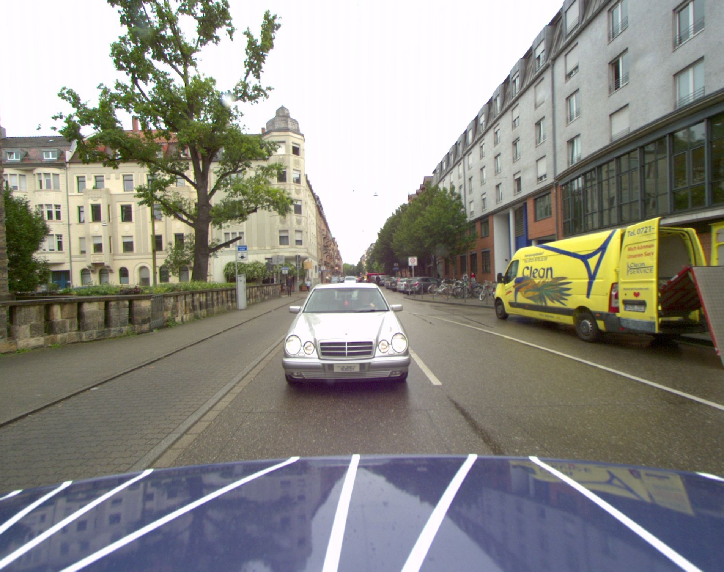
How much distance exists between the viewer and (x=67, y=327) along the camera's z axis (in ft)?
25.8

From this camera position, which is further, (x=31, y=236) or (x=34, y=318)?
(x=31, y=236)

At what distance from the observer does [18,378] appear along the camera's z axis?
19.0ft

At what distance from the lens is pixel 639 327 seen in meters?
6.34

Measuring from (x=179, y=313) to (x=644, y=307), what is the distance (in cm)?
1236

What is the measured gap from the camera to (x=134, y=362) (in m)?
6.97

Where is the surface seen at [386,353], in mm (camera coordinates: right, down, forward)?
(329, 873, 4498)

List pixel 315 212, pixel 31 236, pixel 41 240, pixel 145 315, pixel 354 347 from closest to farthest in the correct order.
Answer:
pixel 354 347
pixel 145 315
pixel 31 236
pixel 41 240
pixel 315 212

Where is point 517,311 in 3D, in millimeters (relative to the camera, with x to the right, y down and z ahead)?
(4830, 776, 10757)

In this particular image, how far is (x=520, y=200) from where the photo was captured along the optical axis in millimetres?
28303

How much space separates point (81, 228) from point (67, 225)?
1656 mm

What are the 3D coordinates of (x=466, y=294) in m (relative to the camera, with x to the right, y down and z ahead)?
(5.55, 0.44, 18.43)

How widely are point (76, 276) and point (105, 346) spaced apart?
41.5 m

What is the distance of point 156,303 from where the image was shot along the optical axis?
10418 mm

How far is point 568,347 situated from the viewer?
8232mm

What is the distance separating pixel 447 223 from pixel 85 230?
4114 cm

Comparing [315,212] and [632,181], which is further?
[315,212]

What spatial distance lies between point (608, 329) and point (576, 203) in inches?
681

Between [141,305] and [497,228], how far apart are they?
1261 inches

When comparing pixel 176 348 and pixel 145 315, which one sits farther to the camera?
pixel 145 315

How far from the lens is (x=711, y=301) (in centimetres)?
564

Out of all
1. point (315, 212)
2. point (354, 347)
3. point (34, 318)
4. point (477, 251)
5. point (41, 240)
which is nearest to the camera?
point (354, 347)

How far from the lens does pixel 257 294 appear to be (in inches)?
835
